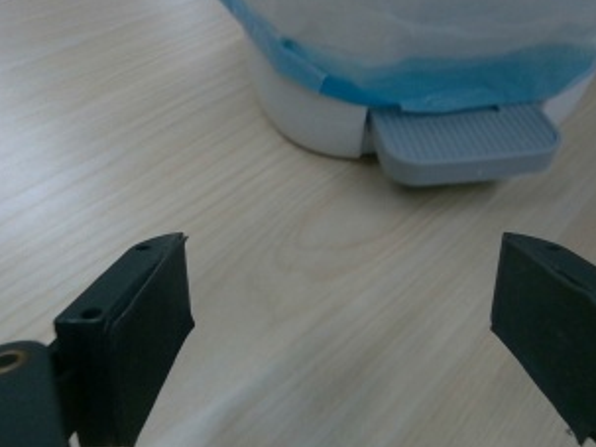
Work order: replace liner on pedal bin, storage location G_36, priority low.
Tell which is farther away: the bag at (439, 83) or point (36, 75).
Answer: Point (36, 75).
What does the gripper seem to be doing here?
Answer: Approaching a small lined bin
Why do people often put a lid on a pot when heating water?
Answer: A lid traps heat, so the water boils sooner.
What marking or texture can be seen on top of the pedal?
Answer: The top of the pedal has a pattern of fine raised ridges.
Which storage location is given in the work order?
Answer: Location G_36
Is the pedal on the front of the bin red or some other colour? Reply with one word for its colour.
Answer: Grey
